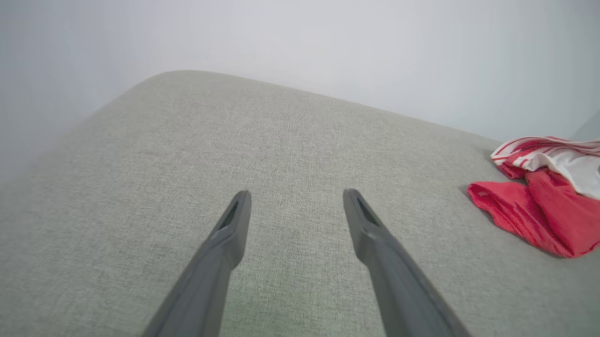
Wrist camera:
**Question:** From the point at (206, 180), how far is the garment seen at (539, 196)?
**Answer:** 37.9 centimeters

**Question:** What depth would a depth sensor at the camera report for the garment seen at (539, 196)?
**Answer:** 26.3 centimeters

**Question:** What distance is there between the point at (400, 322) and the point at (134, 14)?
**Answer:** 72.7 centimeters

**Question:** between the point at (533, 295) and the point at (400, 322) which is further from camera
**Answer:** the point at (533, 295)

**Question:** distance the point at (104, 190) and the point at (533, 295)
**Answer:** 39.6 centimeters

